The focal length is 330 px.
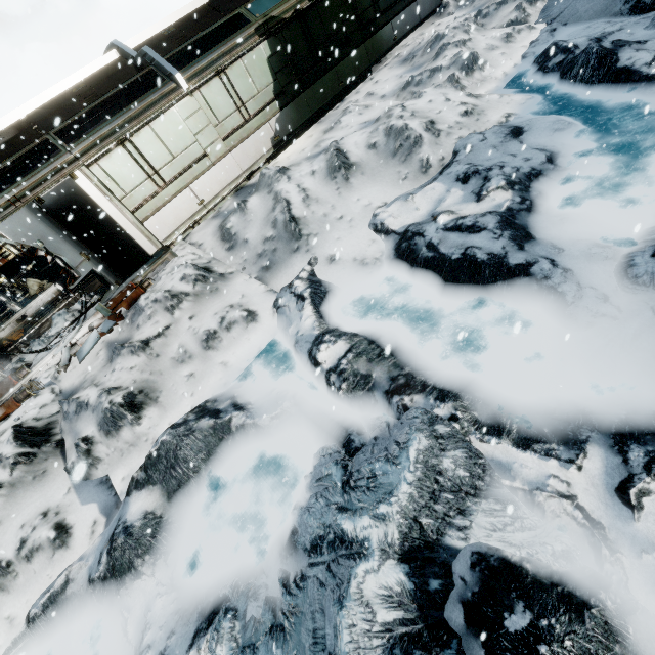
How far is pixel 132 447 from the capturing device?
243 inches

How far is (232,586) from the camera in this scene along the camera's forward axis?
3980 millimetres

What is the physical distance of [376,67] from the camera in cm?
1402

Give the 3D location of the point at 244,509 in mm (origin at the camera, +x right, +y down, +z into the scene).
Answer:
(-1240, 2700, 4867)

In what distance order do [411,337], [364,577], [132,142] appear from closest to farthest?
[364,577]
[411,337]
[132,142]

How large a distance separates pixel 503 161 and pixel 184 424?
792 cm

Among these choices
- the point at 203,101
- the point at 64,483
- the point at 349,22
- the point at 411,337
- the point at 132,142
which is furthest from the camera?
the point at 349,22

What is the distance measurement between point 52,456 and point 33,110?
10.1m

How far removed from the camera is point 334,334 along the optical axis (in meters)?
5.63

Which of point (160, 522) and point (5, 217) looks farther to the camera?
point (5, 217)

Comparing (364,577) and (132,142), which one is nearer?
(364,577)

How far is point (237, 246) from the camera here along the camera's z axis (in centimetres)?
895

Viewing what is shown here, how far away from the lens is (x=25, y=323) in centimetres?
1335

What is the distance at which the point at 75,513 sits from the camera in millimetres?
5641

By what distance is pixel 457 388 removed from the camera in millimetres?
4297

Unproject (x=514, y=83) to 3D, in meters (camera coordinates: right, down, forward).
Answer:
(5.57, -7.27, 9.76)

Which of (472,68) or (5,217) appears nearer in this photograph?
(5,217)

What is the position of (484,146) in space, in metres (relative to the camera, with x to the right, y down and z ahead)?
(3.55, -4.09, 7.41)

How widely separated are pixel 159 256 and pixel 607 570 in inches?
433

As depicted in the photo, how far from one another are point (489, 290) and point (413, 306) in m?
1.28

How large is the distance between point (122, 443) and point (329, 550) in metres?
4.73

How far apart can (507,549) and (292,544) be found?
2339 millimetres

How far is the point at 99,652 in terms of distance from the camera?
4.39 m
